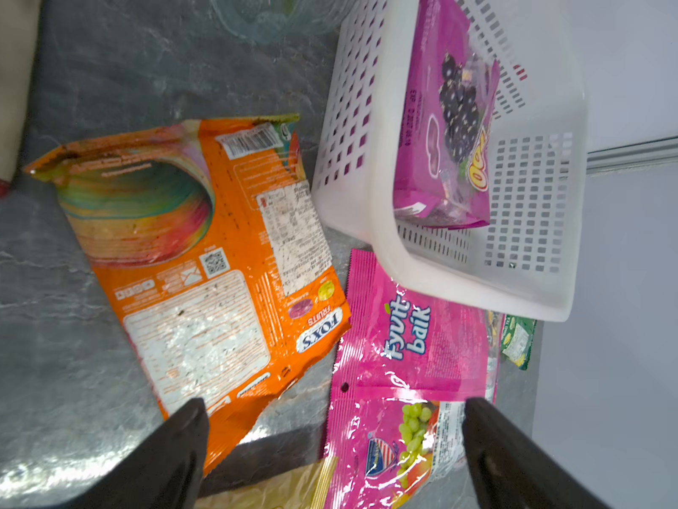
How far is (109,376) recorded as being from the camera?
5.54 inches

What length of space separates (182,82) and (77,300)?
0.390 feet

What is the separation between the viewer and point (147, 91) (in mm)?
146

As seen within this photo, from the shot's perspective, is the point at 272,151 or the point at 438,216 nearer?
the point at 272,151

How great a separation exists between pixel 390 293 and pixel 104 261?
0.204m

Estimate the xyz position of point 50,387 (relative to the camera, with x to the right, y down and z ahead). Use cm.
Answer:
(-13.2, 5.7, 12.7)

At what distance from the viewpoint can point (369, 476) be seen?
0.249m

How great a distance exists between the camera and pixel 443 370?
0.280 metres

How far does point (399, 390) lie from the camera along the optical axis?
0.865 ft

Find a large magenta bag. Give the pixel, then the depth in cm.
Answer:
[407, 344], 26.7 cm

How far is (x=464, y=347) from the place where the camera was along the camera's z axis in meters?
0.292

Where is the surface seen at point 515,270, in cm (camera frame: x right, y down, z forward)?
(22.3, 1.9, 36.9)

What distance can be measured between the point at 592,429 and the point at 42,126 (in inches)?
33.81

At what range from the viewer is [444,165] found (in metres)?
0.214

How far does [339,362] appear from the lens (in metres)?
0.239

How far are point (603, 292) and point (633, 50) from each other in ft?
1.356

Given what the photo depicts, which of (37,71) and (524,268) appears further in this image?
(524,268)

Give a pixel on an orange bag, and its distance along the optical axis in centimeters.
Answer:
[203,264], 14.2 centimeters

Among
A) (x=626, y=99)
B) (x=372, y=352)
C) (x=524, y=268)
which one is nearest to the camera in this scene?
(x=372, y=352)
